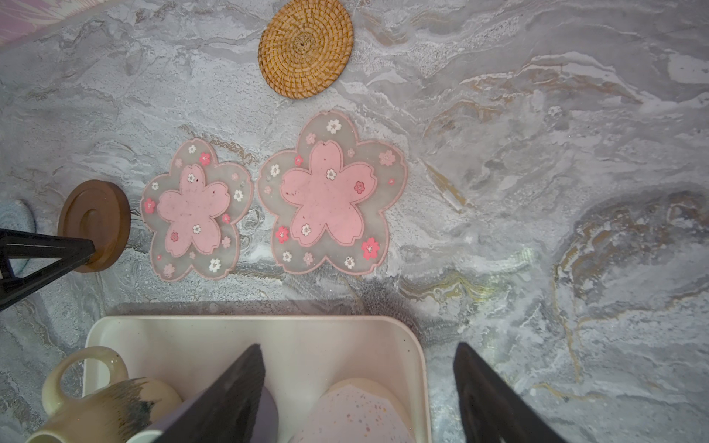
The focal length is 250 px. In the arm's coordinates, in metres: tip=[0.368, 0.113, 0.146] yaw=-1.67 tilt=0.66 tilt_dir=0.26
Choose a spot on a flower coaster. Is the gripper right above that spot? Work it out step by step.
Flower coaster: pixel (331, 185)
Going straight down, the gripper lands at: (392, 298)
Offset right in the image ≈ -0.056 m
Offset up in the image ≈ 0.099 m
Image right, in the arm's axes = (cos(yaw), sin(yaw)) = (cos(-1.67), sin(-1.67)) = (-0.099, -0.995)
Image up, in the arm's axes = (-sin(yaw), cos(yaw)) = (0.995, -0.099)
Move = offset right × image right + offset up × image up = -0.056 × (-0.099, -0.995) + 0.099 × (0.995, -0.099) = (0.104, 0.046) m
Target = tip + move = (0.368, 0.113) + (0.104, 0.046) = (0.472, 0.159) m
Distance to move = √(0.104² + 0.046²) = 0.114 m
Lined up (within 0.02 m)? 0.114 ≥ 0.02, so no
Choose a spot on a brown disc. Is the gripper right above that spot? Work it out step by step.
Brown disc: pixel (94, 217)
Going straight down, the gripper lands at: (392, 298)
Offset right in the image ≈ -0.367 m
Offset up in the image ≈ 0.079 m
Image right, in the arm's axes = (cos(yaw), sin(yaw)) = (cos(-1.67), sin(-1.67)) = (-0.099, -0.995)
Image up, in the arm's axes = (-sin(yaw), cos(yaw)) = (0.995, -0.099)
Move = offset right × image right + offset up × image up = -0.367 × (-0.099, -0.995) + 0.079 × (0.995, -0.099) = (0.115, 0.357) m
Target = tip + move = (0.368, 0.113) + (0.115, 0.357) = (0.483, 0.470) m
Distance to move = √(0.115² + 0.357²) = 0.375 m
Lined up (within 0.02 m)? 0.375 ≥ 0.02, so no
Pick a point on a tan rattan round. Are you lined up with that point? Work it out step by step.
Tan rattan round: pixel (306, 39)
Going straight down, the gripper lands at: (392, 298)
Offset right in the image ≈ -0.083 m
Offset up in the image ≈ 0.247 m
Image right, in the arm's axes = (cos(yaw), sin(yaw)) = (cos(-1.67), sin(-1.67)) = (-0.099, -0.995)
Image up, in the arm's axes = (-sin(yaw), cos(yaw)) = (0.995, -0.099)
Move = offset right × image right + offset up × image up = -0.083 × (-0.099, -0.995) + 0.247 × (0.995, -0.099) = (0.254, 0.058) m
Target = tip + move = (0.368, 0.113) + (0.254, 0.058) = (0.622, 0.171) m
Distance to move = √(0.254² + 0.058²) = 0.261 m
Lined up (within 0.02 m)? 0.261 ≥ 0.02, so no
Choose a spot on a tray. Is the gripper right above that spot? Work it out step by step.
Tray: pixel (180, 349)
Going straight down, the gripper lands at: (392, 298)
Offset right in the image ≈ -0.227 m
Offset up in the image ≈ -0.059 m
Image right, in the arm's axes = (cos(yaw), sin(yaw)) = (cos(-1.67), sin(-1.67)) = (-0.099, -0.995)
Image up, in the arm's axes = (-sin(yaw), cos(yaw)) = (0.995, -0.099)
Move = offset right × image right + offset up × image up = -0.227 × (-0.099, -0.995) + (-0.059) × (0.995, -0.099) = (-0.036, 0.232) m
Target = tip + move = (0.368, 0.113) + (-0.036, 0.232) = (0.332, 0.345) m
Distance to move = √((-0.036)² + 0.232²) = 0.235 m
Lined up (within 0.02 m)? 0.235 ≥ 0.02, so no
